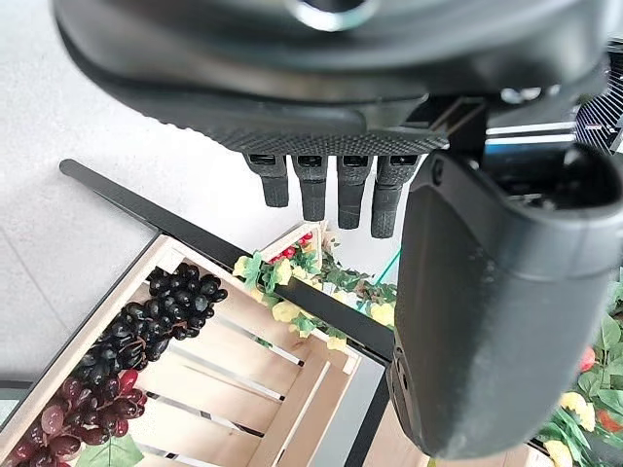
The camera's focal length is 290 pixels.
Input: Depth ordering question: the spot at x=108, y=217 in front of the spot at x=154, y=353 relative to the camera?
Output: No
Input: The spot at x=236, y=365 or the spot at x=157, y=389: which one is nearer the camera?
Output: The spot at x=157, y=389
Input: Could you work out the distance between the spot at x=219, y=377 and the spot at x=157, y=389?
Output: About 8.8cm
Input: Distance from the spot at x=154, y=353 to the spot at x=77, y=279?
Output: About 39.1cm
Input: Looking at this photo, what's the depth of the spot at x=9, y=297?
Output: About 53.4cm
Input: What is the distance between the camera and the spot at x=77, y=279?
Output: About 62.6cm
